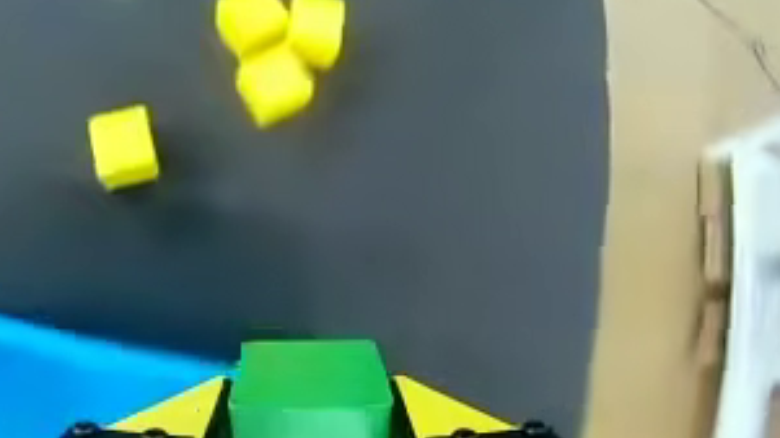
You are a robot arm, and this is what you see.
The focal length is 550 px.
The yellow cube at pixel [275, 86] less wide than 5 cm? yes
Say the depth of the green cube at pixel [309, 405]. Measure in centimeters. 10.5 cm.
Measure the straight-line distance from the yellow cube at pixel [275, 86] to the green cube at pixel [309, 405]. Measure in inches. 8.0 in
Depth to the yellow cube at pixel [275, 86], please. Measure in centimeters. 28.2 cm from the camera.
